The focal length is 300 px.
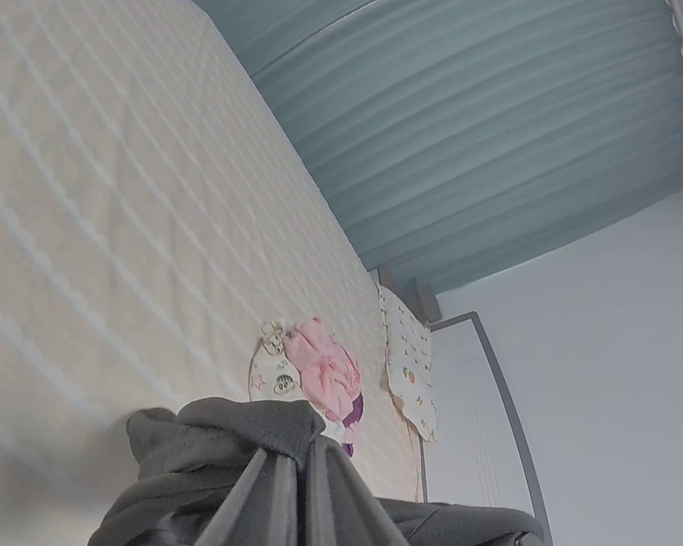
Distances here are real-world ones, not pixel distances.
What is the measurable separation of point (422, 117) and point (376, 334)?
111.9cm

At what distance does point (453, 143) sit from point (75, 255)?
170.8cm

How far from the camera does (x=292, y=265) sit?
2.582 feet

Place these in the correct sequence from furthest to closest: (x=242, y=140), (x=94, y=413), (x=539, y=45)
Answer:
(x=539, y=45)
(x=242, y=140)
(x=94, y=413)

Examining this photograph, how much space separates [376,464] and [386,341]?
1.981 ft

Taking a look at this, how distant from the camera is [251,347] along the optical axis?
0.50m

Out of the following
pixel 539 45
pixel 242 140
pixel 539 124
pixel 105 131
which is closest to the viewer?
pixel 105 131

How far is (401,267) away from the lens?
2.00m

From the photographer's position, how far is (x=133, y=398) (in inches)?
10.63

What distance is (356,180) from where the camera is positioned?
168.4 cm

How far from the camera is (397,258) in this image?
1959 millimetres

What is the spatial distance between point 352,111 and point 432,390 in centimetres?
146.5

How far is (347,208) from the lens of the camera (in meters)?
1.78

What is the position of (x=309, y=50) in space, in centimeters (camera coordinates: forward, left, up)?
(131.6, 12.6, 110.8)

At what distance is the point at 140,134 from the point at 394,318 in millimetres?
1252

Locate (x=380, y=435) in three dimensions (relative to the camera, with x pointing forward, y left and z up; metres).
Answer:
(0.891, -0.132, -0.509)

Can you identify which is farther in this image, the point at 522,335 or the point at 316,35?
the point at 522,335

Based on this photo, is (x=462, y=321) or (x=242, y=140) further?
(x=462, y=321)

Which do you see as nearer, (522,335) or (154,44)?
(154,44)

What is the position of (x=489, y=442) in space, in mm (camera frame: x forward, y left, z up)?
(1109, -631, -685)

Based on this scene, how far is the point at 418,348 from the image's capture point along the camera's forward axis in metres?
1.50

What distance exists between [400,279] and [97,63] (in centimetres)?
191.9

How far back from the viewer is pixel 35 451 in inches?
6.05
